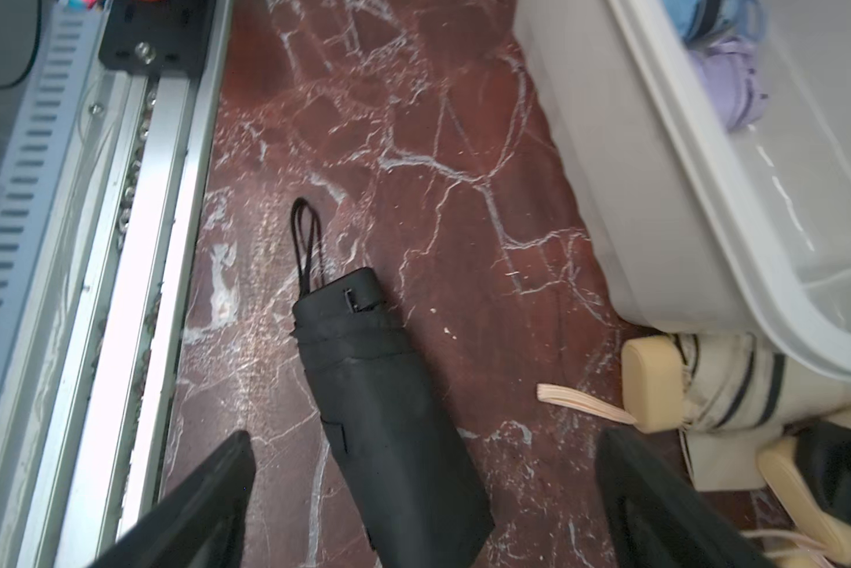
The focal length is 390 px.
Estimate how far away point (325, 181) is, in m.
0.286
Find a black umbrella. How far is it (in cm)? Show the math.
Pixel: (397, 445)
Endpoints: (320, 413), (426, 368)
Apparent size = sqrt((426 - 320)^2 + (413 - 368)^2) = 115 px
Real size: about 6.2 cm
Depth = focal length * real size / apparent size = 390 * 6.2 / 115 = 21.0 cm
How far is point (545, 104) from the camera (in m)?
0.296
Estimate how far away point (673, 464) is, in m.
0.249
